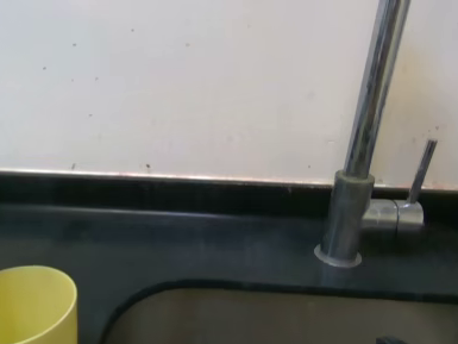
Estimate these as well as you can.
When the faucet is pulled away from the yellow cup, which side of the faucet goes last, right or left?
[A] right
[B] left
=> B
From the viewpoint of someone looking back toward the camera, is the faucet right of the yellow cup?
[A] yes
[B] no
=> B
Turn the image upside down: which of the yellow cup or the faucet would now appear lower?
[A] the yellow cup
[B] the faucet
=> B
